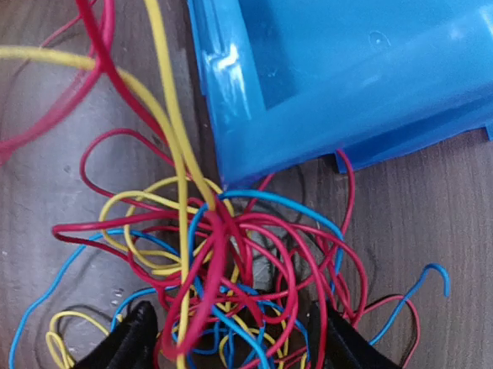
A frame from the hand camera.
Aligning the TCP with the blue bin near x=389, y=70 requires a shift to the right.
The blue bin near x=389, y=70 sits 3.8cm from the camera.
